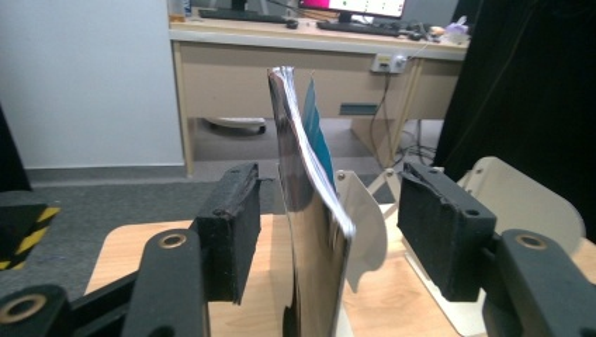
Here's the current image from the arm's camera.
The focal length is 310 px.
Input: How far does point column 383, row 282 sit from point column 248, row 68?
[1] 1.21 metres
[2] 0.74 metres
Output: 1
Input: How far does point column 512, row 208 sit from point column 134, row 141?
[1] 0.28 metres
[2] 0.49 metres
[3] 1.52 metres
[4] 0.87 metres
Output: 3
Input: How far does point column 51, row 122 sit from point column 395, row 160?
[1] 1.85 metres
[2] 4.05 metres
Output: 1
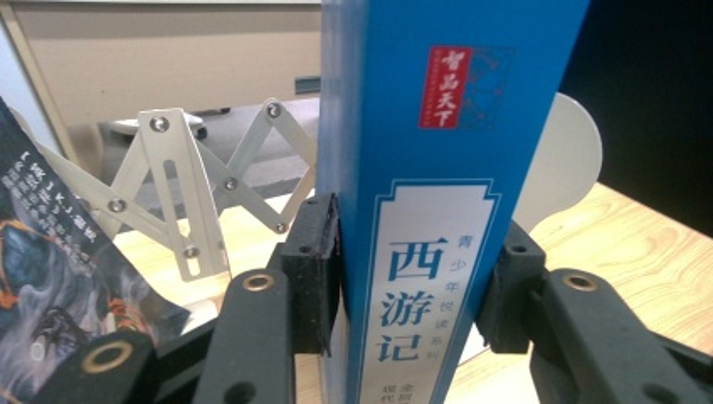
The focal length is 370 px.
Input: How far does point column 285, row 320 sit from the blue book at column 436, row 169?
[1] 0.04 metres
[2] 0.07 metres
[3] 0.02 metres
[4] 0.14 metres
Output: 1
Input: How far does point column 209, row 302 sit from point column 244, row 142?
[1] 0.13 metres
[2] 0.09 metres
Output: 1
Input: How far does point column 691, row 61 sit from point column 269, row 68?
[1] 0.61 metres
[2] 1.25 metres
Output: 2
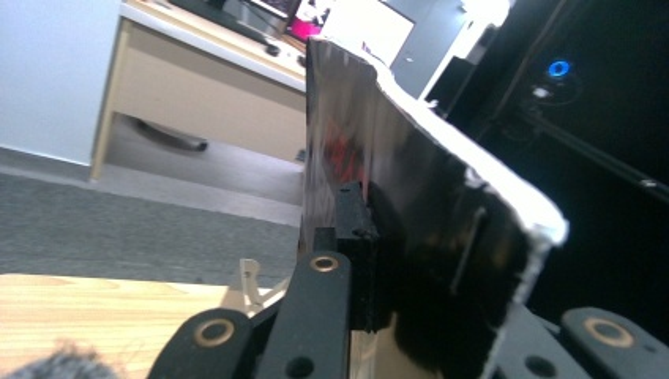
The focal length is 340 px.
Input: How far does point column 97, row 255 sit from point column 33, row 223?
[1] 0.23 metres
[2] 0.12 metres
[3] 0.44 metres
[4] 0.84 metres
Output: 1
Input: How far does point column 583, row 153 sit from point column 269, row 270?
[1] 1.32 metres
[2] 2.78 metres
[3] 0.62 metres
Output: 1
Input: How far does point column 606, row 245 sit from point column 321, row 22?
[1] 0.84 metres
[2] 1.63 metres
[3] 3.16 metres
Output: 2
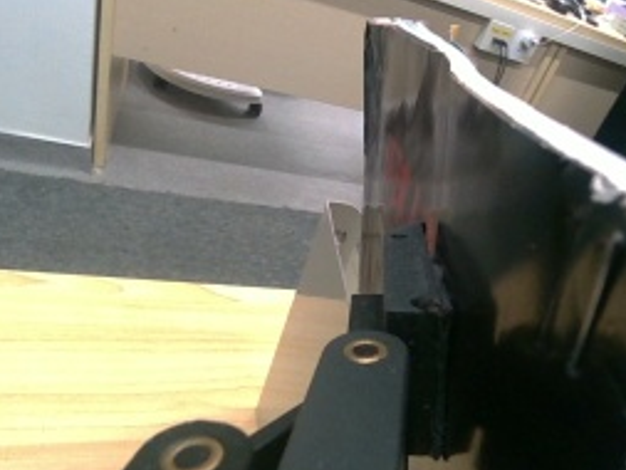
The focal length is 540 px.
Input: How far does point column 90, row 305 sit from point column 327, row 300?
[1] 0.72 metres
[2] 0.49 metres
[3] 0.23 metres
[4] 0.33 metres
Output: 3
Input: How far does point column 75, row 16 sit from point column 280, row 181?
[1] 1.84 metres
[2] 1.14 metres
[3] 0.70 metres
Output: 3
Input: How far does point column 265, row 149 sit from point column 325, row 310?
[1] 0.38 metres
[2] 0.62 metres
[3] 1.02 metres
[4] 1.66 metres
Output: 4
